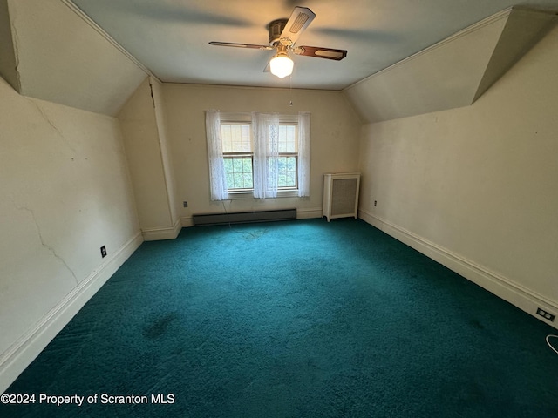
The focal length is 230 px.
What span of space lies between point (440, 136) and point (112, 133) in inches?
156

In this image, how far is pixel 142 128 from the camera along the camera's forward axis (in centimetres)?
301

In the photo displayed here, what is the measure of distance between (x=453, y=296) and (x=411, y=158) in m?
1.82

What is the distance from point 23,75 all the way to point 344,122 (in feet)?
13.0

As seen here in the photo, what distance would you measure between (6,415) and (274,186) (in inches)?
138

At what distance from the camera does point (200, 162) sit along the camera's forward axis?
12.4ft

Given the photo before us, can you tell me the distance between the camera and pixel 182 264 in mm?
2738

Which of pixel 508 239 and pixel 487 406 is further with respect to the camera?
pixel 508 239

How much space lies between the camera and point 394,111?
326 centimetres

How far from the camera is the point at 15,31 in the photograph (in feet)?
4.44

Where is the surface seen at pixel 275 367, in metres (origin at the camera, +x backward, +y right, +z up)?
(-1.46, -0.02, -1.03)

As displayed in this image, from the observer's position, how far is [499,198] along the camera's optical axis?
2.08m

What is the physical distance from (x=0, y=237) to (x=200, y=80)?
2.85 m

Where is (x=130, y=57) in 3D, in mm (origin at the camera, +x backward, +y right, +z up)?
(-2365, -1561, 1597)

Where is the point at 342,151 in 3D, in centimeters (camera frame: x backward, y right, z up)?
(-424, 119, 109)

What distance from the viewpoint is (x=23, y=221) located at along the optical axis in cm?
154

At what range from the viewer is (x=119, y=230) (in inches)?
109

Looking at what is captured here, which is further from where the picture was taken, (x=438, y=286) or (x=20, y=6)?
(x=438, y=286)

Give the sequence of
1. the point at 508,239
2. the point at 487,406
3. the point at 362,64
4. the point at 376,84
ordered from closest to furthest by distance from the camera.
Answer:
the point at 487,406 < the point at 508,239 < the point at 362,64 < the point at 376,84

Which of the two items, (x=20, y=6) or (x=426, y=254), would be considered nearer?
(x=20, y=6)

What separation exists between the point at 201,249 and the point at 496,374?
301 cm

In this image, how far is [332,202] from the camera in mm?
4168

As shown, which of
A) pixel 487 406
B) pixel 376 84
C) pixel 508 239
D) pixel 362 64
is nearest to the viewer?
pixel 487 406
